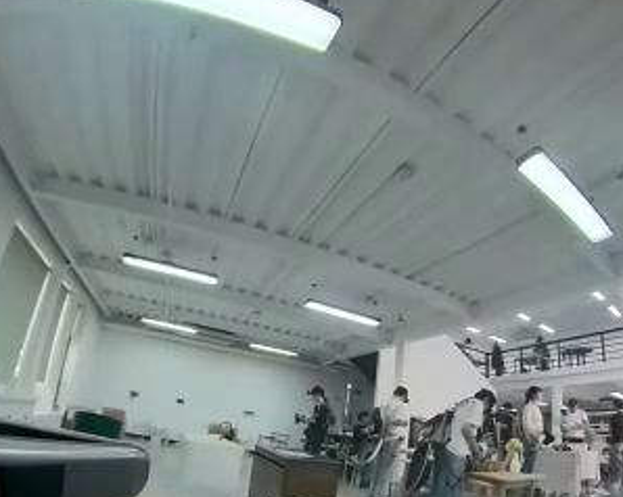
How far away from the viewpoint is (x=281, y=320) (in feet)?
17.02

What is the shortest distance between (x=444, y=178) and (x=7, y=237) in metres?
4.40

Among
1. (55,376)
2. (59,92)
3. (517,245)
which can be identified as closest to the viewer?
(59,92)

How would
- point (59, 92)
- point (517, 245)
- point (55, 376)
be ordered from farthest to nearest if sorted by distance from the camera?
point (55, 376) → point (517, 245) → point (59, 92)

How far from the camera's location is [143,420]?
4093 millimetres

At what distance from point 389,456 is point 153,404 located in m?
3.79

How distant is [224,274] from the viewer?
4675 mm

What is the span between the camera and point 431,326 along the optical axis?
15.072 ft

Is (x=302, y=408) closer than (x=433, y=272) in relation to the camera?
No

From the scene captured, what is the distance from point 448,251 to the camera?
354.7 centimetres

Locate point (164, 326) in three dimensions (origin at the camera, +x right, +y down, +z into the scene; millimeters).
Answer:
(-2416, 1198, 4751)

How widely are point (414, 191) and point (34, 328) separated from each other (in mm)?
5391

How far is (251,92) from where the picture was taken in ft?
7.19

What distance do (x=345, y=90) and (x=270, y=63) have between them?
1.639 ft

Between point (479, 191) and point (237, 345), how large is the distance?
406.3 centimetres

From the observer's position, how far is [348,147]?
2.55 metres

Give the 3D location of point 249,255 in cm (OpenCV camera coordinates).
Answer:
(-78.9, 7.7, 411.7)

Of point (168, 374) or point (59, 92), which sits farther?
point (168, 374)

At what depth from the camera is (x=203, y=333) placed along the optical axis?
487.0 cm

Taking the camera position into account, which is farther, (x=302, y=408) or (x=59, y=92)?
(x=302, y=408)

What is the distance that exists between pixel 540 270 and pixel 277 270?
10.900ft

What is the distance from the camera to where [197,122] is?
240.4 cm

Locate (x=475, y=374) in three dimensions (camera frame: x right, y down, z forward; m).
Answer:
(2.802, 1.936, 4.788)
